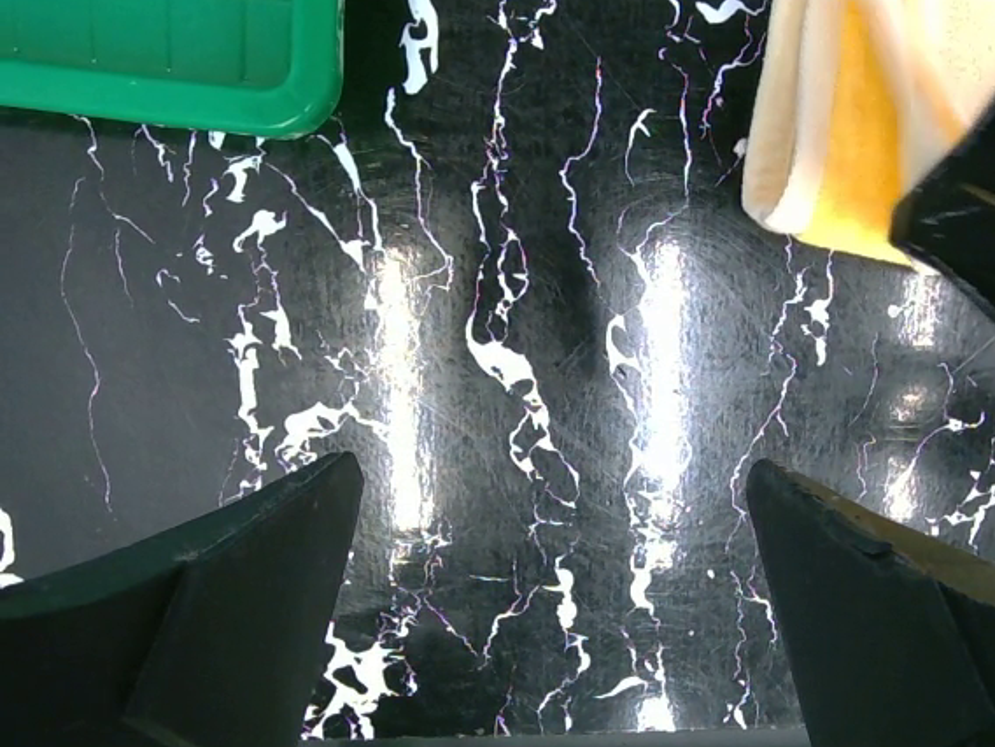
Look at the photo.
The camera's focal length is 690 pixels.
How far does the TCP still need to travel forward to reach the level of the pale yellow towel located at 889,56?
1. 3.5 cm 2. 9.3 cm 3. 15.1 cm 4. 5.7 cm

3. 15.1 cm

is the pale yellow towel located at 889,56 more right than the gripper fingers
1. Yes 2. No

1. Yes

